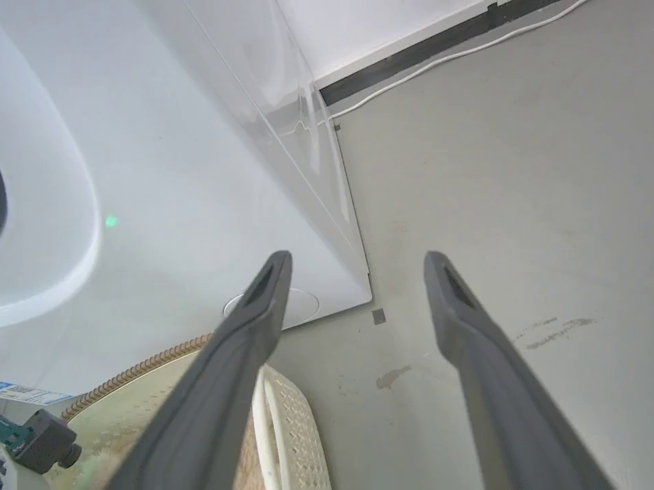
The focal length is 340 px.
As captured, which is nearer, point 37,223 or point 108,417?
point 37,223

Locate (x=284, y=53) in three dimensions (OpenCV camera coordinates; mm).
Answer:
(-62, -279, 482)

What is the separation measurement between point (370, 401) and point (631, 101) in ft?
1.87

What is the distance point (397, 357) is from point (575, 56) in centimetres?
59.9

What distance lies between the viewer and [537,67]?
0.56m

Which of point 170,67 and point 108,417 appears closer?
point 170,67

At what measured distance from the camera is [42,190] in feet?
0.85

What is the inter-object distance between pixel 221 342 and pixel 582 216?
1.583ft

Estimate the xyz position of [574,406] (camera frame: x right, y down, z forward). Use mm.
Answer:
(246, 161, 311)

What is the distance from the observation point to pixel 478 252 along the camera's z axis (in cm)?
43.9

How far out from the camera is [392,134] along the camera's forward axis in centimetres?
63.8

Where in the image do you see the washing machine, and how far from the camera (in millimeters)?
[172,190], 248 millimeters

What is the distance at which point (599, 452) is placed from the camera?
284 mm

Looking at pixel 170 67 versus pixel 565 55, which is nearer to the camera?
pixel 170 67

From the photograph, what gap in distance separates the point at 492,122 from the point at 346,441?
0.53 meters

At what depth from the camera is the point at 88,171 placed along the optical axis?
0.23 metres

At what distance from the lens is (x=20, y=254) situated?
1.014ft

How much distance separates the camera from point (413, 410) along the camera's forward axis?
1.225 ft
